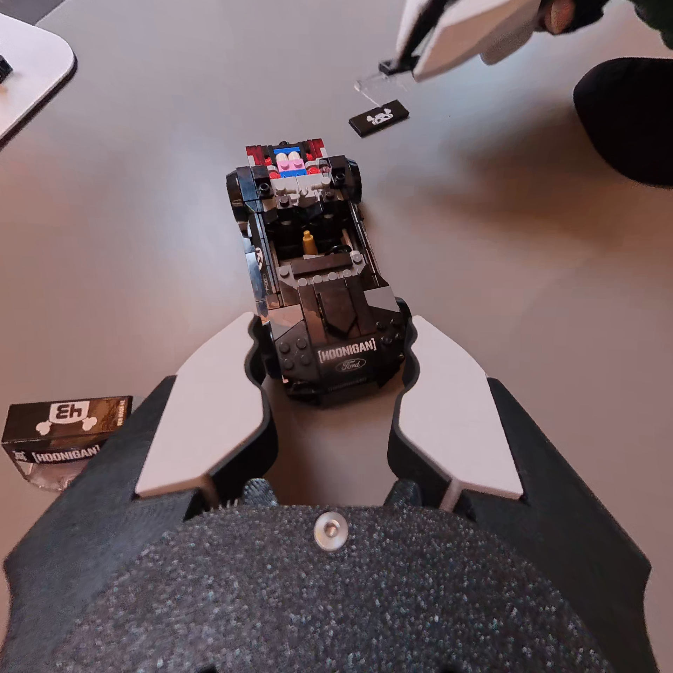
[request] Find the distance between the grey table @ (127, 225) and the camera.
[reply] approximately 0.172 meters
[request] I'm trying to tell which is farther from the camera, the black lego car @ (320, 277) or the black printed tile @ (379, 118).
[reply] the black printed tile
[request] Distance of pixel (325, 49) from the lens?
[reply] approximately 0.238 meters
